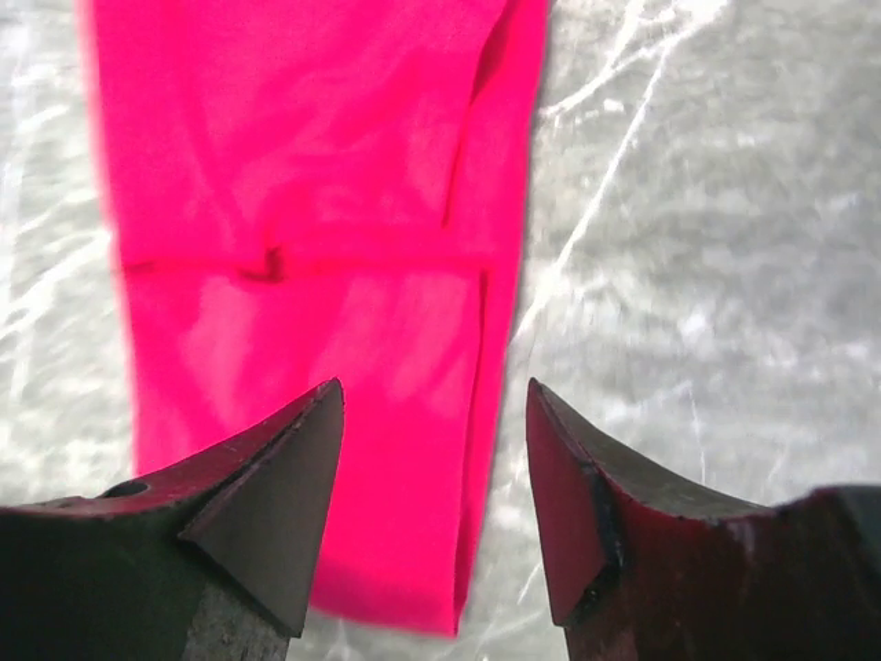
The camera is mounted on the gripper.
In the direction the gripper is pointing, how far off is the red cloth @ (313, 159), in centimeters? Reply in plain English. The along-axis distance from the fingertips to the red cloth @ (313, 159) works out to 14.3 cm.
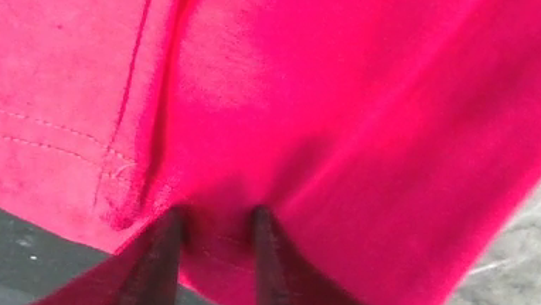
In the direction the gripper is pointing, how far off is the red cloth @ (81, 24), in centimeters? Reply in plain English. The along-axis distance from the fingertips to the red cloth @ (81, 24) works out to 2.2 cm.
